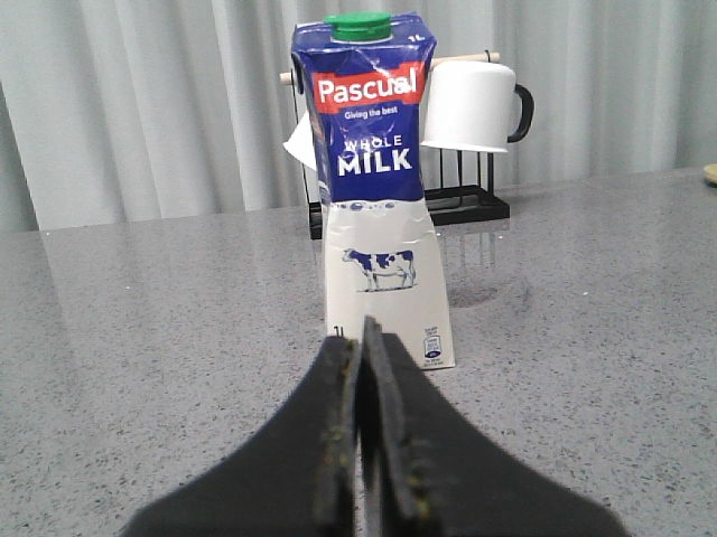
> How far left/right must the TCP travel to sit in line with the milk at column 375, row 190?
1.1 centimetres to the right
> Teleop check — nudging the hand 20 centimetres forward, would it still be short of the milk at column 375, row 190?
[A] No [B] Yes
A
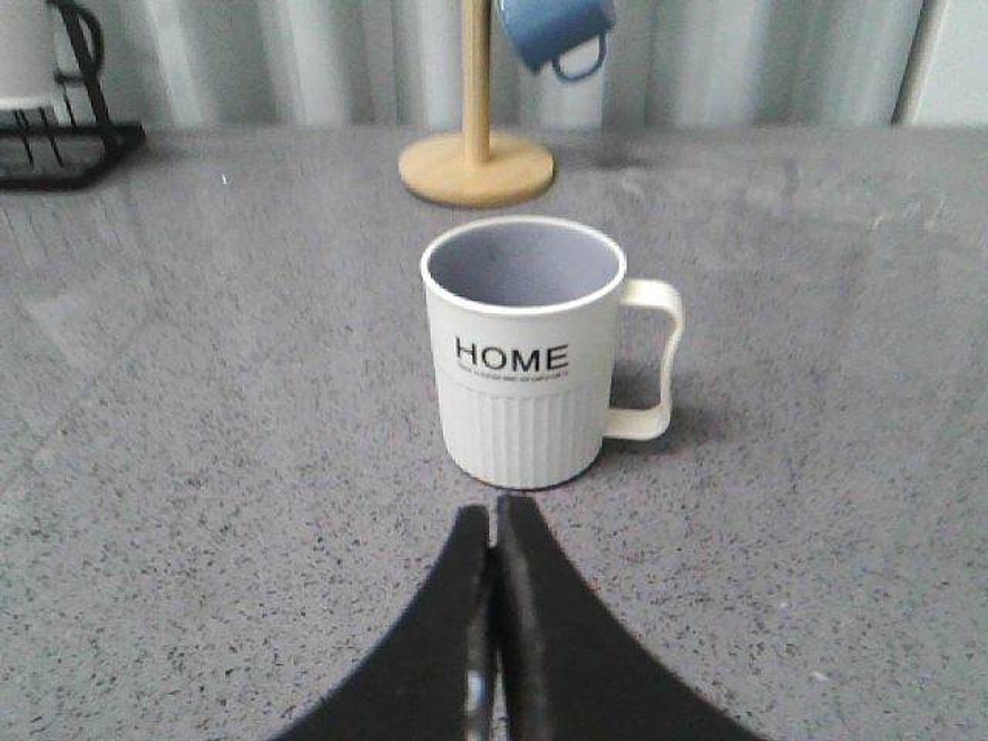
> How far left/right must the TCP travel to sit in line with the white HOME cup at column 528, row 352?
1.2 centimetres to the right
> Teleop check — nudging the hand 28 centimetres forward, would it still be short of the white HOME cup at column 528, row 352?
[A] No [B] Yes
A
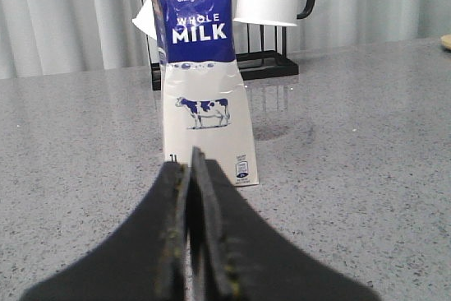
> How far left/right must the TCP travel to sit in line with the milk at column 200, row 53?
1.1 centimetres to the right
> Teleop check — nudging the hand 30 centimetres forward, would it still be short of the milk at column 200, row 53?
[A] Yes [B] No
B
